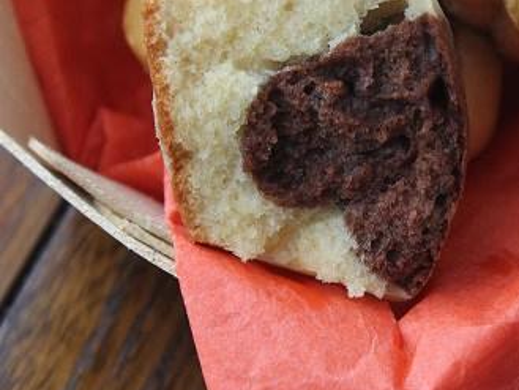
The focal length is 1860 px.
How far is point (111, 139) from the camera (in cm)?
34.4
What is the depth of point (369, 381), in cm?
26.8
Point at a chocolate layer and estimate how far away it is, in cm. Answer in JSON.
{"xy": [368, 142], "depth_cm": 28.3}
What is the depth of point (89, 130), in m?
0.345
